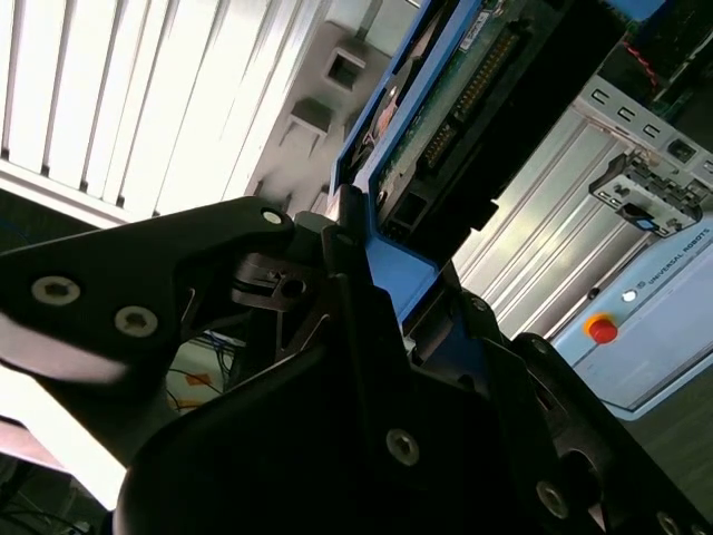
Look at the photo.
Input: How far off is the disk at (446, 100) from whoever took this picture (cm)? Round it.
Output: 12 cm
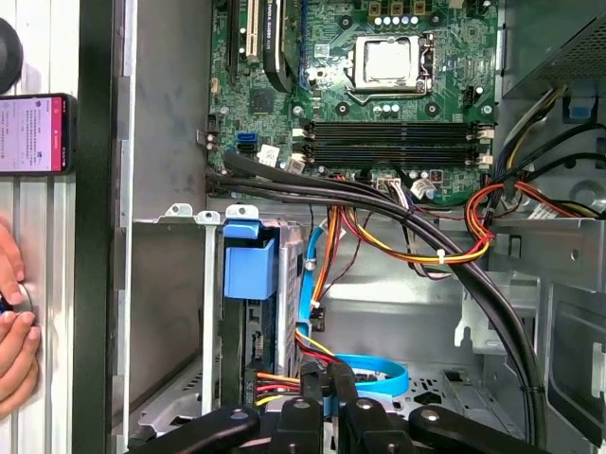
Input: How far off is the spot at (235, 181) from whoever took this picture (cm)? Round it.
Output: 27 cm
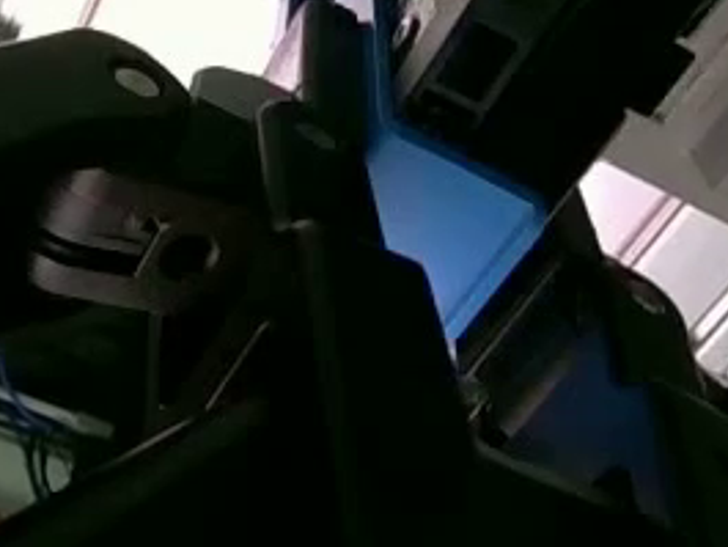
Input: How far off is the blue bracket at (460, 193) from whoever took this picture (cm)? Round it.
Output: 12 cm
